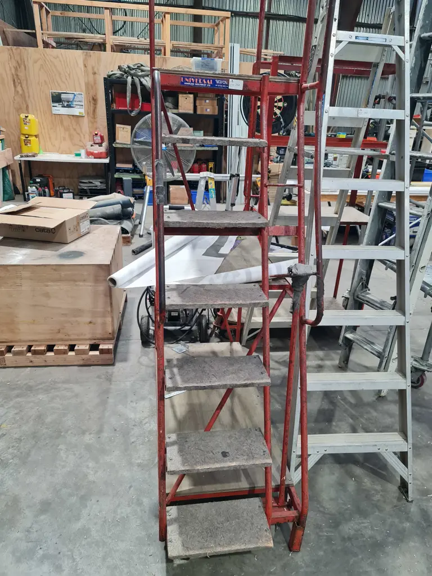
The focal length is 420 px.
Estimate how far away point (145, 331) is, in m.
3.10
